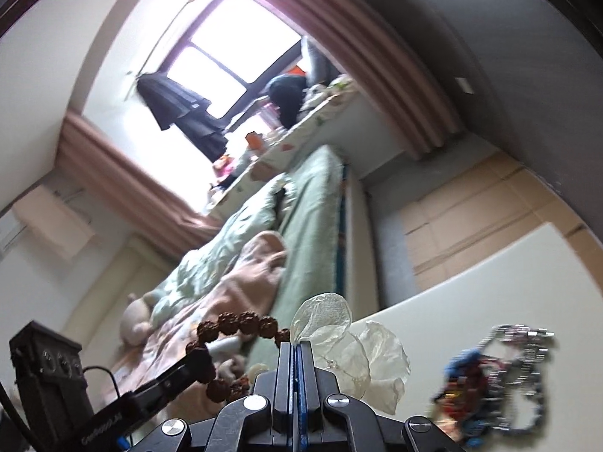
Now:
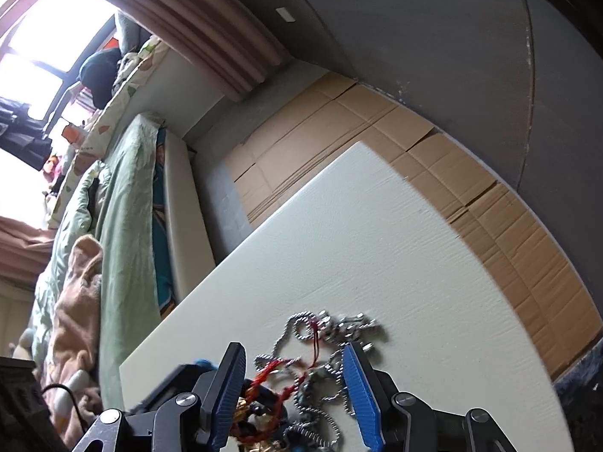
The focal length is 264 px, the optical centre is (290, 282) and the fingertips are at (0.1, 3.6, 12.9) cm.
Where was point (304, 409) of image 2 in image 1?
[496, 388]
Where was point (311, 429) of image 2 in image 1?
[496, 404]
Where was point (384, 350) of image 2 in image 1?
[555, 353]
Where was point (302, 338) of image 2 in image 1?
[503, 340]
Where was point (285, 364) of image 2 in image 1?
[487, 358]
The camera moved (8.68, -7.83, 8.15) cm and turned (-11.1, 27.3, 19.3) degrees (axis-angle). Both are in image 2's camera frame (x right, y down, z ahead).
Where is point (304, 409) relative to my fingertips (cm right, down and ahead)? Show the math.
Match in image 1: (496, 388)
Lens distortion: significant, but it mostly cancels in the depth
With the camera's turn undone = (496, 388) rotated by (11.1, -27.3, -19.3) degrees = (347, 279)
Parallax in y = 279 - 409 = -130 px
Pixels from centre = 279 - 282 = -3 px
Depth = (focal length · move down - pixels from centre · move ahead) / parallax = (264 · (-7.83) - (-3) · 8.15) / (-130) = (-2067.12 - (-24.45)) / (-130) = -2042.67 / (-130) = 15.7 cm
Right of the camera ≈ 0.9 cm
Down from the camera ≈ 8.2 cm
From the fingertips = (right, down, depth) - fingertips = (0.9, 8.2, 15.7) - (0.1, 3.6, 12.9) = (0.8, 4.6, 2.8) cm
Between the fingers? no
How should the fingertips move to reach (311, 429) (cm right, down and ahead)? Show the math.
Match in image 1: (496, 404)
Lens distortion: significant, but it mostly cancels in the depth
With the camera's turn undone = (496, 404) rotated by (11.1, -27.3, -19.3) degrees = (350, 291)
Parallax in y = 291 - 429 = -138 px
Pixels from centre = 291 - 282 = 9 px
Depth = (focal length · move down - pixels from centre · move ahead) / parallax = (264 · (-7.83) - 9 · 8.15) / (-138) = (-2067.12 - 73.35) / (-138) = -2140.47 / (-138) = 15.5 cm
Right of the camera ≈ 1.3 cm
Down from the camera ≈ 9.7 cm
From the fingertips = (right, down, depth) - fingertips = (1.3, 9.7, 15.5) - (0.1, 3.6, 12.9) = (1.2, 6.1, 2.6) cm
Between the fingers? no
